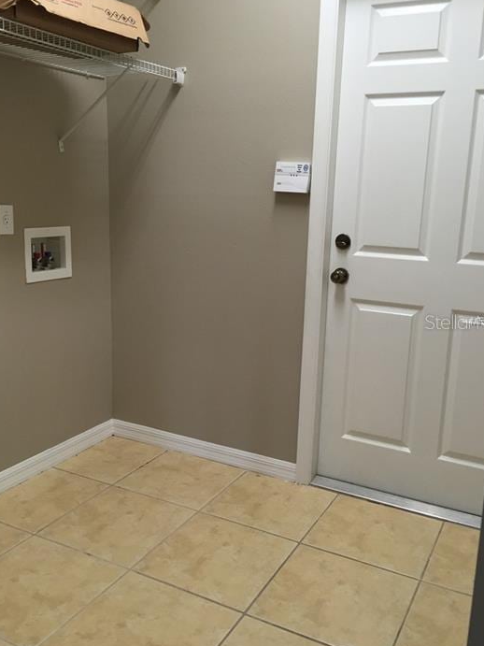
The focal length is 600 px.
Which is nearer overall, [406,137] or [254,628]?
[254,628]

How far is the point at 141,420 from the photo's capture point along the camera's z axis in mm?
3102

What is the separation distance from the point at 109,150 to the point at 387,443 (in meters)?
1.89

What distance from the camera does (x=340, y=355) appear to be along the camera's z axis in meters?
2.62

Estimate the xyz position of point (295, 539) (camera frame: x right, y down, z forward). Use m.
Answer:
(0.20, 0.83, 2.30)

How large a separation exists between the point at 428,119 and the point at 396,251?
1.70ft

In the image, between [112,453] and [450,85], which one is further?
[112,453]

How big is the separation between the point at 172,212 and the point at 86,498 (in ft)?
4.36

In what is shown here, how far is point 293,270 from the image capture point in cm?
259

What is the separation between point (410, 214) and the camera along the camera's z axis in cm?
238

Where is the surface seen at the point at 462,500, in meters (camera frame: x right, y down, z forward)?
(0.91, 0.73, 2.48)

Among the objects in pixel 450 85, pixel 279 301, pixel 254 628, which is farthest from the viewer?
pixel 279 301

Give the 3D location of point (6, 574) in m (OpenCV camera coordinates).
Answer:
(-0.80, 0.85, 2.05)

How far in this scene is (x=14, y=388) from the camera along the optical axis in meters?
2.59

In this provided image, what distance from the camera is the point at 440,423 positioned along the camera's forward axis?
8.10 ft

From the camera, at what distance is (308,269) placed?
254 cm

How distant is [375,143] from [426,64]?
33 centimetres

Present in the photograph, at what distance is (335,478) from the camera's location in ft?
8.97

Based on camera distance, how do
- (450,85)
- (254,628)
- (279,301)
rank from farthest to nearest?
(279,301) > (450,85) > (254,628)

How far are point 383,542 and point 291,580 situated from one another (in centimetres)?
44

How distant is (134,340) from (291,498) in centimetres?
111

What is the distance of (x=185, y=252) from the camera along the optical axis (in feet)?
9.26

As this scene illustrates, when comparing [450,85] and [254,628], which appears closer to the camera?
[254,628]
